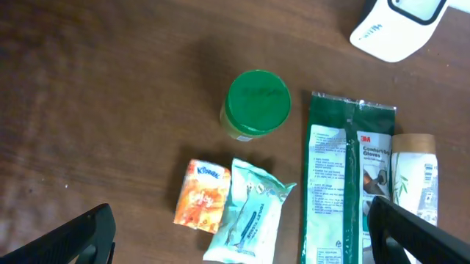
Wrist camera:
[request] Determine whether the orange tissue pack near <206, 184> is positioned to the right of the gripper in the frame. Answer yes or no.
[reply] No
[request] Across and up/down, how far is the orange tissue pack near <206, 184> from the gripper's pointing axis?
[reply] 3.3 centimeters left and 10.3 centimeters down.
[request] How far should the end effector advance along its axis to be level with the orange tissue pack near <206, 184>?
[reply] Roughly 15.0 centimeters.
